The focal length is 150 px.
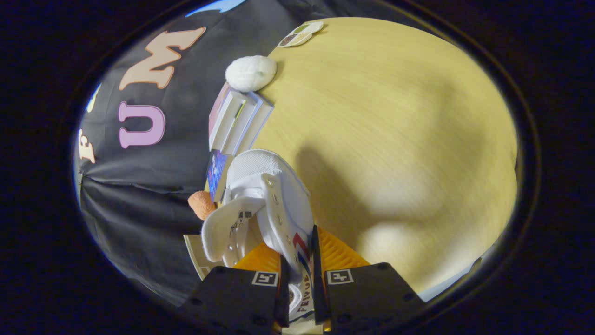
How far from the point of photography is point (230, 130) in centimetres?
32.0

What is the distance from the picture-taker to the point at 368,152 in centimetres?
17.0

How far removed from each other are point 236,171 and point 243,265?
0.102m

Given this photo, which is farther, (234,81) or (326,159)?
(234,81)

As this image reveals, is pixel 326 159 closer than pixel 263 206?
No

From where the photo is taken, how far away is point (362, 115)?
17.5 cm

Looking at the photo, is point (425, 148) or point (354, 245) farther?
point (354, 245)

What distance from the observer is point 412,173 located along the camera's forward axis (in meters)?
0.132

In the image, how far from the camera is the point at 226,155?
1.299 feet

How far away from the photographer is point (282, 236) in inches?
3.92

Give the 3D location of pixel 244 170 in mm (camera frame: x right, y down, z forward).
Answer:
(-56, -4, 142)

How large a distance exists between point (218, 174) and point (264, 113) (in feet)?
0.902

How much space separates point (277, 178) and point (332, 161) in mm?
103

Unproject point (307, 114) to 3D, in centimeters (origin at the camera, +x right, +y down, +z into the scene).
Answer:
(0.9, -11.7, 24.4)

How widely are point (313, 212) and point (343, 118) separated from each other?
6.35 inches

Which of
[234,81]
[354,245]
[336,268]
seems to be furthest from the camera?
[234,81]

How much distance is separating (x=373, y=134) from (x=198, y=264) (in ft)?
1.572

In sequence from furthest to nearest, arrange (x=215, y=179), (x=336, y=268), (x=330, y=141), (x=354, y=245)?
(x=215, y=179)
(x=330, y=141)
(x=354, y=245)
(x=336, y=268)

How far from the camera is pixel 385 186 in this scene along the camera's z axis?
15.3 centimetres

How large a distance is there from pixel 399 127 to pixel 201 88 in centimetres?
71.4

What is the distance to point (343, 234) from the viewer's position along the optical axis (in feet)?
0.595

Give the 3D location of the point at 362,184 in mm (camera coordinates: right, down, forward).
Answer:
(73, 16, 173)

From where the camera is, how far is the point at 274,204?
10.9 centimetres
